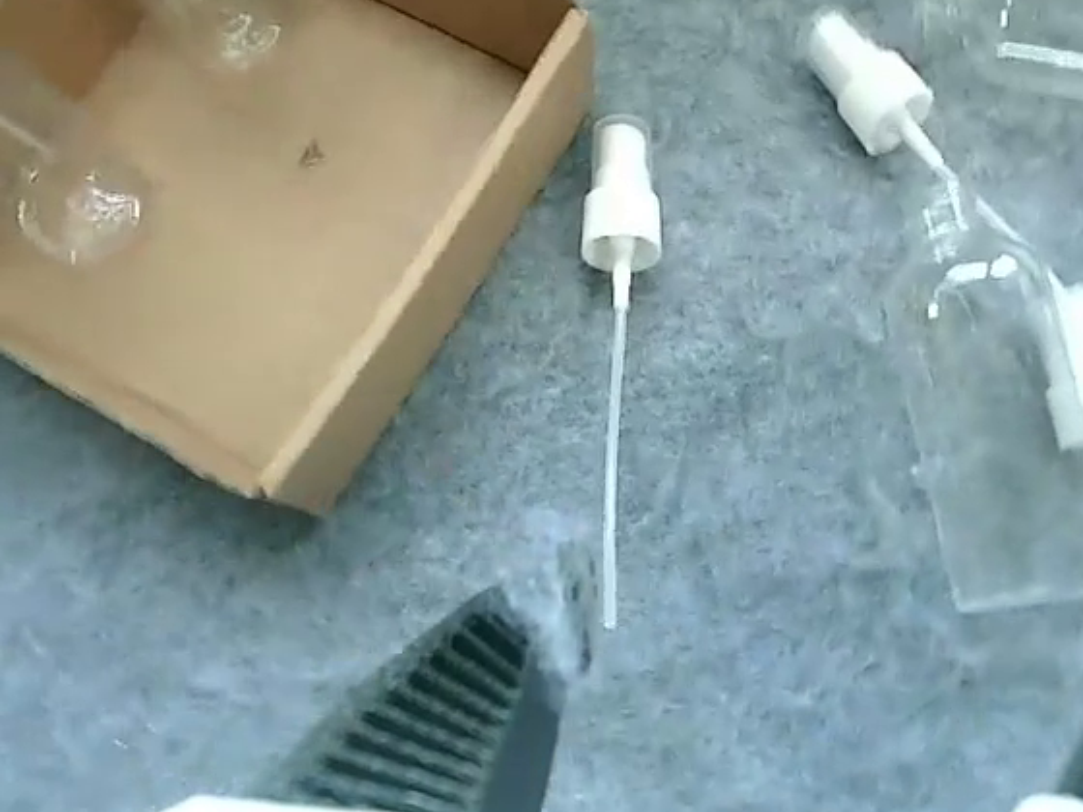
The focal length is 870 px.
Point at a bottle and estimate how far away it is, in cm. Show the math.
Pixel: (1025, 406)
Endpoints: (983, 220), (1068, 597)
Span in the image = √((1068 - 983)² + (597 - 220)²) = 386 px
Actual span ≈ 11.1 cm
Depth = focal length × actual span / span in the image = 870 × 11.1 / 386 = 25.0 cm
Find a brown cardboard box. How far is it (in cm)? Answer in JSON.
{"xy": [291, 292], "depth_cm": 25.9}
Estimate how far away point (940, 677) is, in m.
0.232
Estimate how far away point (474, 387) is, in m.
0.253
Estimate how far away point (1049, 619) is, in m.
0.235
